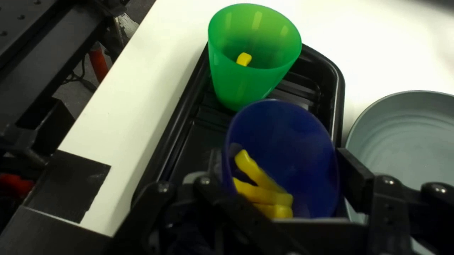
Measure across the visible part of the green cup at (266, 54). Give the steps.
Physical size: about 7.4 cm
Endpoints: (209, 60), (300, 51)
Size in pixels = sqrt((300 - 209)^2 + (60 - 51)^2) = 91 px
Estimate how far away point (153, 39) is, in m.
0.300
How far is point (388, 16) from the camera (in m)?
0.391
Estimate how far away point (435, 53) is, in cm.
36.5
